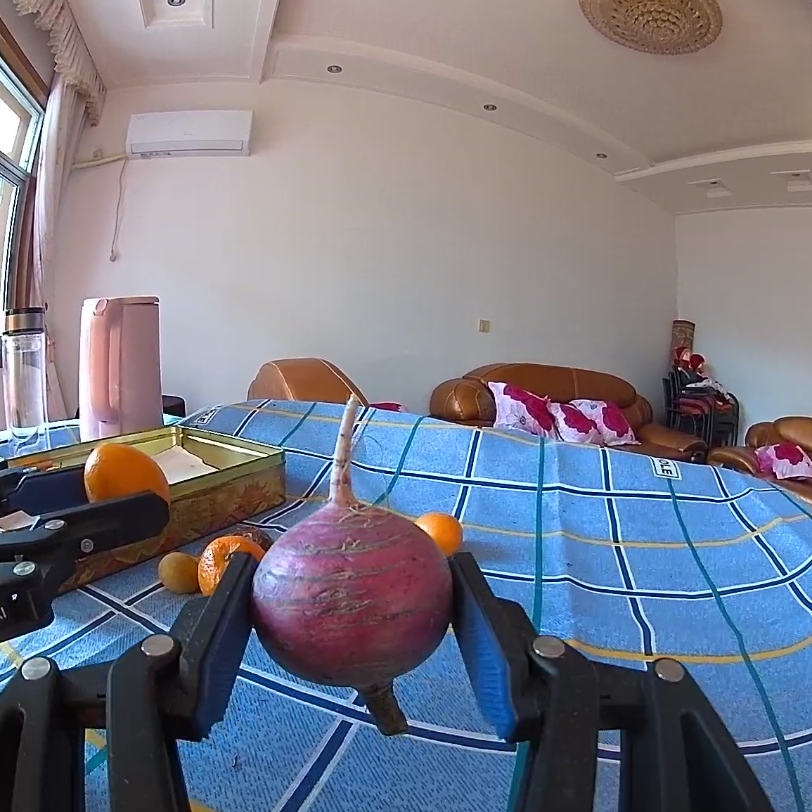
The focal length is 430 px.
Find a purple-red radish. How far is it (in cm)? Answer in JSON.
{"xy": [353, 592], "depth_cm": 8.8}
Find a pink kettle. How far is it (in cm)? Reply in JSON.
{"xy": [119, 338], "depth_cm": 51.4}
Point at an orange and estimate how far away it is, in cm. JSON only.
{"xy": [213, 554], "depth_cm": 23.9}
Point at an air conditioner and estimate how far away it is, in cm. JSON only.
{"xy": [159, 131], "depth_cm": 191.8}
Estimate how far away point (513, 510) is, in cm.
39.7
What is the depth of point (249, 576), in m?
0.104
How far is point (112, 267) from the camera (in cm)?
222.3
